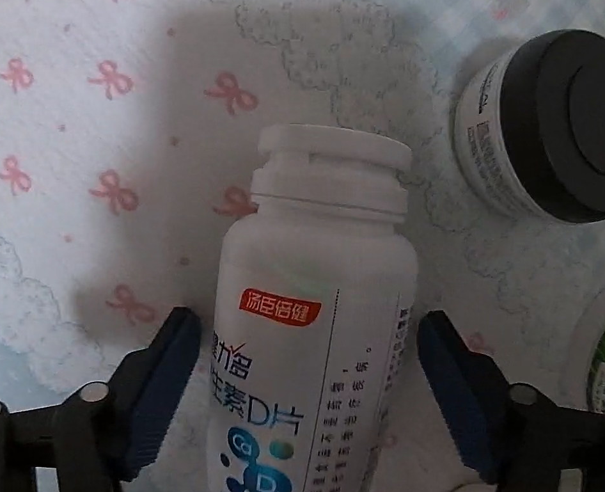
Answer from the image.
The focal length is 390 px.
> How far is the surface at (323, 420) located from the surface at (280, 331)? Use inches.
That's roughly 0.8 inches.
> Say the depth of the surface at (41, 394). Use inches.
Depth: 3.7 inches.
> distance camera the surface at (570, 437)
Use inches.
It's about 2.4 inches away.
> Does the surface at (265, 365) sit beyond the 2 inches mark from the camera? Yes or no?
yes
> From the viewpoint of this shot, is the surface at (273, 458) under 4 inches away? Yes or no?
yes
